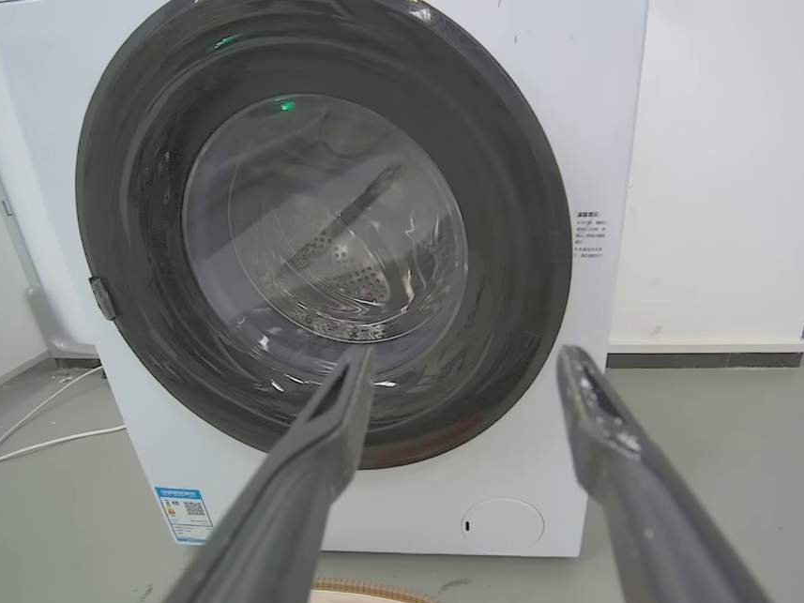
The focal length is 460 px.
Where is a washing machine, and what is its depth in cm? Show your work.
Pixel: (329, 167)
Opposite edges: (72, 278), (614, 278)
Span in pixels = 614 − 72 = 542 px
Actual span ≈ 59.0 cm
Distance = focal length × actual span / span in pixels = 460 × 59.0 / 542 = 50.1 cm
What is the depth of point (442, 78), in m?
0.365
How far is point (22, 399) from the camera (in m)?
1.175
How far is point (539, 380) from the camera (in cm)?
53.2
